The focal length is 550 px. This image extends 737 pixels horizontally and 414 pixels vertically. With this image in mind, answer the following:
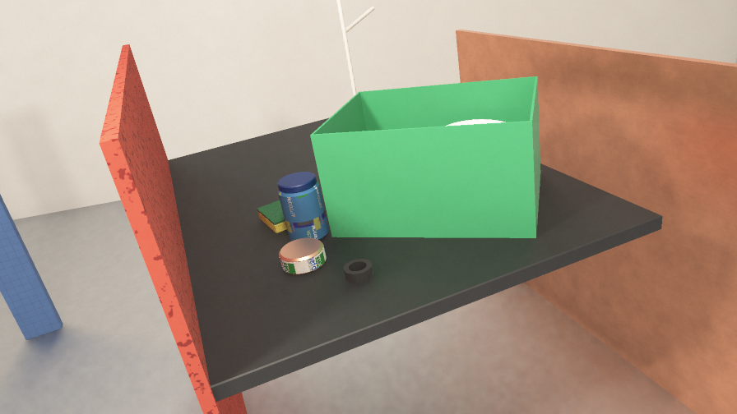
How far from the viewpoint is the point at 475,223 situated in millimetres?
1022

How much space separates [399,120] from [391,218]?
1.036 ft

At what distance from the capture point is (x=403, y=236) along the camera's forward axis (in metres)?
1.081

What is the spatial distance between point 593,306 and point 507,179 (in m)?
0.984

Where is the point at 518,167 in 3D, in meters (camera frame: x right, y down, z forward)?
(0.258, -0.067, 0.950)

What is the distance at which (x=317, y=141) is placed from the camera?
3.416 ft

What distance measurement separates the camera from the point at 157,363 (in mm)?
2030

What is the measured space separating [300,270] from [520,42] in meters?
1.102

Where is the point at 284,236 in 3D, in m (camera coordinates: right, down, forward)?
(-0.178, 0.062, 1.171)

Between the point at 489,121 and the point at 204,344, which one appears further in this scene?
the point at 489,121

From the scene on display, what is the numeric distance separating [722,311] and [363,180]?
915 mm

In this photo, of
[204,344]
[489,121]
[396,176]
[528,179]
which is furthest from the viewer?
[489,121]

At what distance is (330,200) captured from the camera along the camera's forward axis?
1092 mm

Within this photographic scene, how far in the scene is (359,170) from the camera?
41.06 inches

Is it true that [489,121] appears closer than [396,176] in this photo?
No

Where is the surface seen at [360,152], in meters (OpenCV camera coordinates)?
(-0.014, -0.101, 1.025)

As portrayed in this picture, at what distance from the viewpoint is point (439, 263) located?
0.976m

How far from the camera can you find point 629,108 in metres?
1.370

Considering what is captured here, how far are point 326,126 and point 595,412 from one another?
1097 millimetres

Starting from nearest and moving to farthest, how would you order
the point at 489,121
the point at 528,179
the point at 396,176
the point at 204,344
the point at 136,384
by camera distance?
the point at 204,344
the point at 528,179
the point at 396,176
the point at 489,121
the point at 136,384

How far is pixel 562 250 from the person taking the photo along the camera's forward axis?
95.1cm

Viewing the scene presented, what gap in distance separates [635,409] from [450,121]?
37.66 inches
